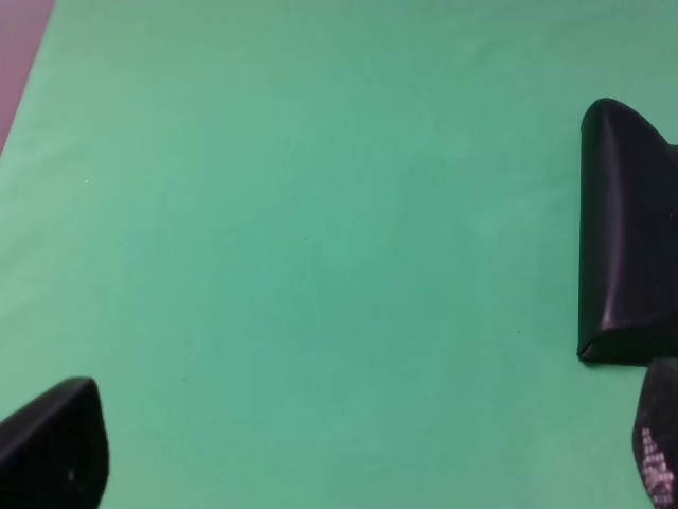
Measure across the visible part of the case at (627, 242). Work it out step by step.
True size ≈ 15.7 cm
Opposite edges: (627, 106), (627, 364)
Size in pixels = 364 − 106 = 258 px
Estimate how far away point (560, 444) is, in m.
0.329
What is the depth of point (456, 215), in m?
0.409
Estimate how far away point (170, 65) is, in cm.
49.3
